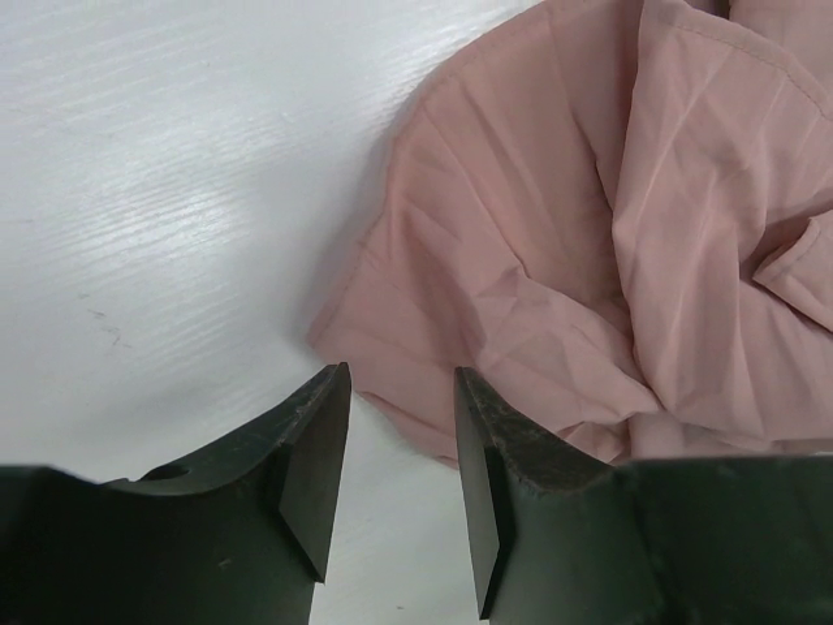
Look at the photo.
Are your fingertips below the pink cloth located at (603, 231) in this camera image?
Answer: yes
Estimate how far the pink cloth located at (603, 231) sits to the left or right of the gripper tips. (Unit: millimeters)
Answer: 90 mm to the right
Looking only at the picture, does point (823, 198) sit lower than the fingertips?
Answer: no
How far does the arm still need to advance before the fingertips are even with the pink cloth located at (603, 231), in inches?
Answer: roughly 3.4 in
